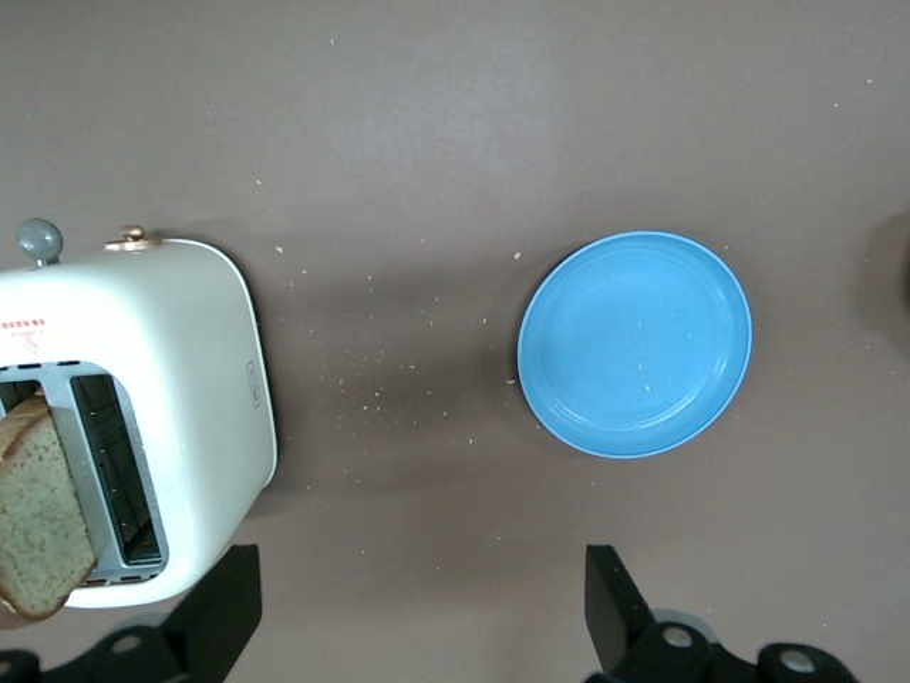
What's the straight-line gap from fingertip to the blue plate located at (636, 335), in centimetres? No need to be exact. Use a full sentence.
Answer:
Measured from the fingertips, the blue plate located at (636, 335) is 36 cm away.
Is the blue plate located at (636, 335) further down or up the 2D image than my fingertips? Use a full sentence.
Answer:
The blue plate located at (636, 335) is further up in the 2D image.
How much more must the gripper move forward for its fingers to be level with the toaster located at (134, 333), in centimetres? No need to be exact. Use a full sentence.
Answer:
Along the gripper's pointing direction, the toaster located at (134, 333) lies ahead of the fingertips by 15 cm.
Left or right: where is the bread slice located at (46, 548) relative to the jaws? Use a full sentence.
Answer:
Relative to my fingers, the bread slice located at (46, 548) is on my left.
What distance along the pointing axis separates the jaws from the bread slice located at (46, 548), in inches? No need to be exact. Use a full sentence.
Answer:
Looking down the gripper's axis, the fingertips are behind the bread slice located at (46, 548) by 5 in.
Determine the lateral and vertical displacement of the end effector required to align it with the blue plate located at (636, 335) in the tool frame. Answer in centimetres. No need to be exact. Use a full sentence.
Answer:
The sideways and vertical offset from the gripper's axis to the blue plate located at (636, 335) is 16 cm right and 5 cm up.
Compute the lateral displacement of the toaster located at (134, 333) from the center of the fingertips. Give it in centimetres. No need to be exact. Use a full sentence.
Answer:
For the fingers to line up with the toaster located at (134, 333), the hand should shift 18 cm left.
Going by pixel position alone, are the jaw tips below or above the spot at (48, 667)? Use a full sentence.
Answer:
In the picture, the jaw tips are above the spot at (48, 667).
